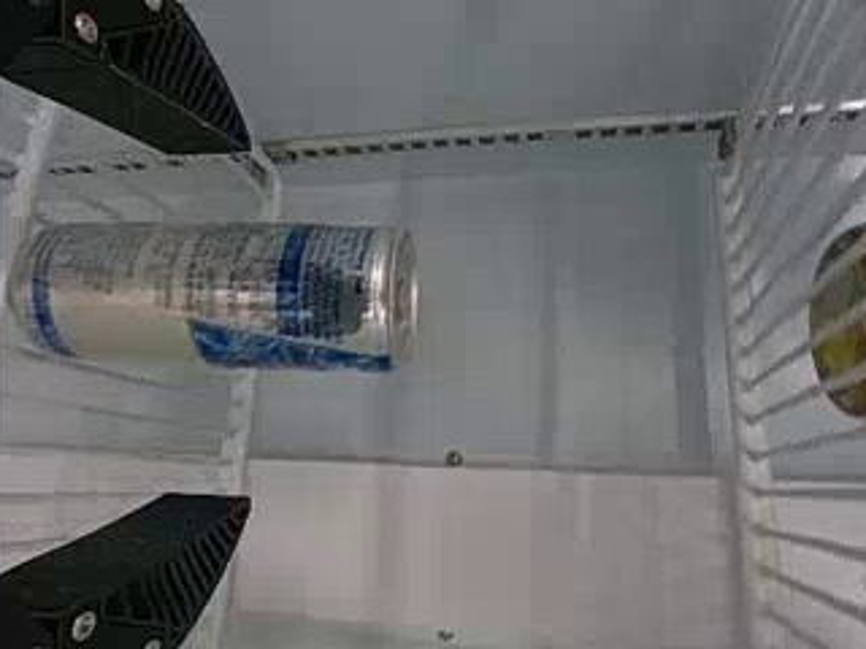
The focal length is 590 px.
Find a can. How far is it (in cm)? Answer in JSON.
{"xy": [228, 296], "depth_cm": 19.1}
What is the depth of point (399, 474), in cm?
32.9
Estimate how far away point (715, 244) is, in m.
0.345
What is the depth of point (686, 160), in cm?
35.0
